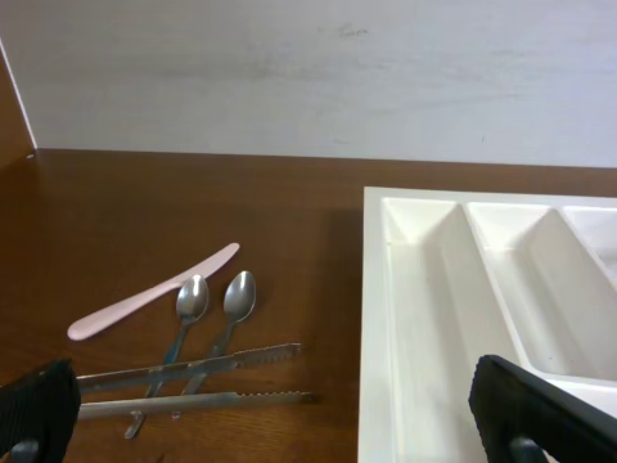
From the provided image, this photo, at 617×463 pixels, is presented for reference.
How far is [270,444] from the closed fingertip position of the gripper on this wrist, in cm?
18.7

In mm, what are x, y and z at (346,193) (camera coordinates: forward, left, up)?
(527, -46, 47)

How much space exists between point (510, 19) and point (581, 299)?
343 mm

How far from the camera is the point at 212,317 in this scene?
1.129ft

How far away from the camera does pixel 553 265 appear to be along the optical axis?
0.39m

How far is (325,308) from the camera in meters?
0.35

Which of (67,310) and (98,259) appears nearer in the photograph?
(67,310)

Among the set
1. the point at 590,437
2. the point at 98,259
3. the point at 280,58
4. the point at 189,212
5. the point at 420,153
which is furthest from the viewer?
the point at 420,153

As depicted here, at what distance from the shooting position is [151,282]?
15.00 inches

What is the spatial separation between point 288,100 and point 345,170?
125 mm

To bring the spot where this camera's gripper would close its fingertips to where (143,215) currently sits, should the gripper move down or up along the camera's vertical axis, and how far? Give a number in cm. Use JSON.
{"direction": "up", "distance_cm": 5.3}

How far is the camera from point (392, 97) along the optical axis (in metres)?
0.56

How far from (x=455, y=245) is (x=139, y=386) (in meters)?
0.30

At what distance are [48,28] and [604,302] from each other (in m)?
0.72

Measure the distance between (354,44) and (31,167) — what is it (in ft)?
1.66

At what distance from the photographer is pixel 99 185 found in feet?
1.81

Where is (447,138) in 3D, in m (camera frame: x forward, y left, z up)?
(0.584, -0.189, 0.127)

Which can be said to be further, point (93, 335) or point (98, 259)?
point (98, 259)

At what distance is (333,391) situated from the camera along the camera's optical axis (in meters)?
0.29

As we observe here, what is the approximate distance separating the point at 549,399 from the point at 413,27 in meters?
0.53

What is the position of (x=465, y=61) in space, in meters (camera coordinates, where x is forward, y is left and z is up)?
(0.531, -0.194, 0.211)

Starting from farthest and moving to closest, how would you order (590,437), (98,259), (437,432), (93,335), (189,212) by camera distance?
(189,212), (98,259), (93,335), (437,432), (590,437)

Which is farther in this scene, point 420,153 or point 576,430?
point 420,153

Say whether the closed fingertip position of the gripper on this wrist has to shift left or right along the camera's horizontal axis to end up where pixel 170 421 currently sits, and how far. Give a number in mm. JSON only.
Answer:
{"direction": "left", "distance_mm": 82}

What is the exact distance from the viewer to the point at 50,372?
0.269ft

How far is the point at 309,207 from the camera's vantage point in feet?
1.63

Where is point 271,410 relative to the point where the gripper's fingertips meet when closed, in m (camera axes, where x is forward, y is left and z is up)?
(0.179, 0.017, -0.084)
